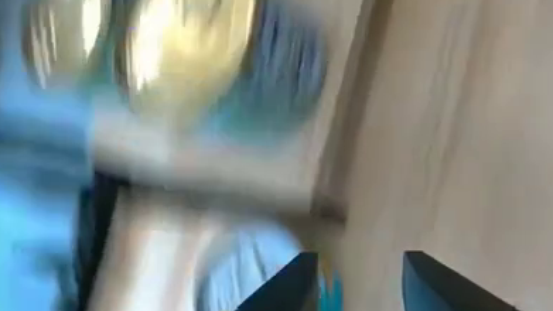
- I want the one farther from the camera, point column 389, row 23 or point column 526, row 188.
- Point column 389, row 23.
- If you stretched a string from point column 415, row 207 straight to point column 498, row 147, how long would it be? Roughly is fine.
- Approximately 2 inches.
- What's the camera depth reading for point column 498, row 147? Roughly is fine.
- Approximately 9 inches.
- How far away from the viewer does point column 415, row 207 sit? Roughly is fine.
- Approximately 10 inches.
